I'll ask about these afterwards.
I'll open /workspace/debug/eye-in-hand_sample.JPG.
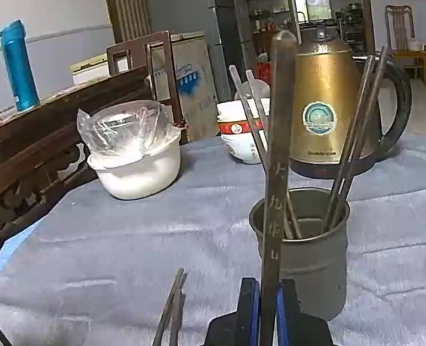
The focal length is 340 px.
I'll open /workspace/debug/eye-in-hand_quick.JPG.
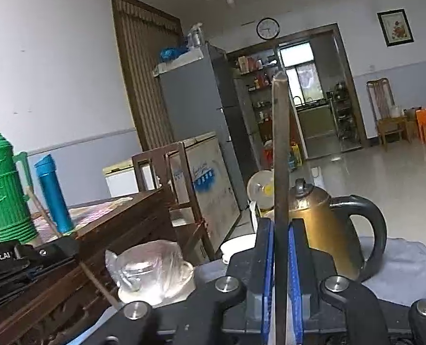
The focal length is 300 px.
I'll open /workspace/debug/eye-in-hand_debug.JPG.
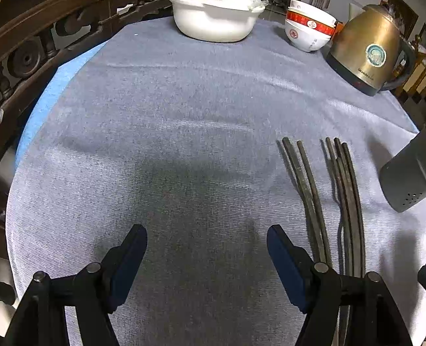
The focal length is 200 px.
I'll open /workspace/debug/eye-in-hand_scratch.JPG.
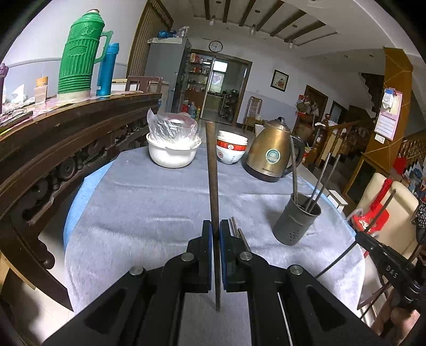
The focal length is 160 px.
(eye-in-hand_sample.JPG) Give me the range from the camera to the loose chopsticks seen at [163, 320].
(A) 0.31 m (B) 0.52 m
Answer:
A
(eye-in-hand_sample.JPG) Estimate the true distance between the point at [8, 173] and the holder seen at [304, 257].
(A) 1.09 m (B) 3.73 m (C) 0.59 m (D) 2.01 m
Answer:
C
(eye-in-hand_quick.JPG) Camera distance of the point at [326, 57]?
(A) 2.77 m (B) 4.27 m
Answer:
B
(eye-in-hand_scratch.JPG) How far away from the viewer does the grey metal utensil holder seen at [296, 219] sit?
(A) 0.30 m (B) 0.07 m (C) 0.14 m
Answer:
A
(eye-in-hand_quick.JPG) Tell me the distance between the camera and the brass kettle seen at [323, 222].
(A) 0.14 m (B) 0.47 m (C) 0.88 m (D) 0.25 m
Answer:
B
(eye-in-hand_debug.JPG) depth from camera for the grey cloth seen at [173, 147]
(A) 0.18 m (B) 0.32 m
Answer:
A
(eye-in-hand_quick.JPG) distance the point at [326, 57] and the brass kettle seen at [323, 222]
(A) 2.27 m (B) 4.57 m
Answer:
B
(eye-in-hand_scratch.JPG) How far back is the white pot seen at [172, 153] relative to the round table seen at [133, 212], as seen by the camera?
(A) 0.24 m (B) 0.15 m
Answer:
B
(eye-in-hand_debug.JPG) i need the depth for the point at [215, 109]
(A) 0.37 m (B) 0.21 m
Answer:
B
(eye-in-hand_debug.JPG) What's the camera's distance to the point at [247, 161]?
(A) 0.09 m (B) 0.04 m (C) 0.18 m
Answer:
C
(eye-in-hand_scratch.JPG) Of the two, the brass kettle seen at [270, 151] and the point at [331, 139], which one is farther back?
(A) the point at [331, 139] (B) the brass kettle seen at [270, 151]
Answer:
A
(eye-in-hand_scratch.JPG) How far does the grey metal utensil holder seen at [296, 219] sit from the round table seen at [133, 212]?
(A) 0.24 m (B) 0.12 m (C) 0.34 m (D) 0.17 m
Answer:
C
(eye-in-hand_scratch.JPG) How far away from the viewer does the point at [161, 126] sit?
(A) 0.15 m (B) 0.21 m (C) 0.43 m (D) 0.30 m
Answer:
C
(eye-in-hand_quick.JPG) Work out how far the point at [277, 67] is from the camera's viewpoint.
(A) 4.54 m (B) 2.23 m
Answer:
A
